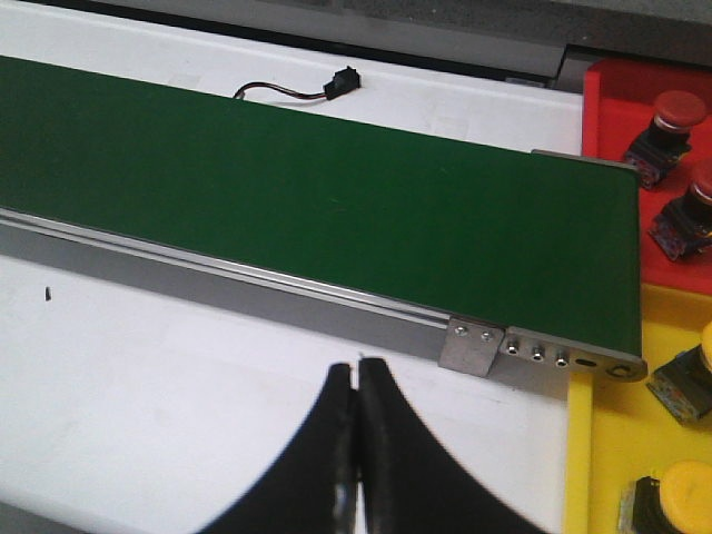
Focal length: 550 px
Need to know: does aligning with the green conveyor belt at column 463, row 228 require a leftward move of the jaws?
No
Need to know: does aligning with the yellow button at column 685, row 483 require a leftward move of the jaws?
No
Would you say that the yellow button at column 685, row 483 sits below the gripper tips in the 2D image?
Yes
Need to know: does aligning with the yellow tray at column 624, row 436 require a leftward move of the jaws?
No
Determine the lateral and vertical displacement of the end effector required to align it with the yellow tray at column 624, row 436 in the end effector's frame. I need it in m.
0.170 to the right, 0.164 down
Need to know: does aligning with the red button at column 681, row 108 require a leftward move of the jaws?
No
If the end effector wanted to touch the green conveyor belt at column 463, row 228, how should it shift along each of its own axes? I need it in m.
0.070 to the right, 0.043 down, 0.255 forward
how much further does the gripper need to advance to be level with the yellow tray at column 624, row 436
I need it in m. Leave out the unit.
0.196
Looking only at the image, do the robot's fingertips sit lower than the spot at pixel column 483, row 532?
No
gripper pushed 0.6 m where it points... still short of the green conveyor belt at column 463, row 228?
No
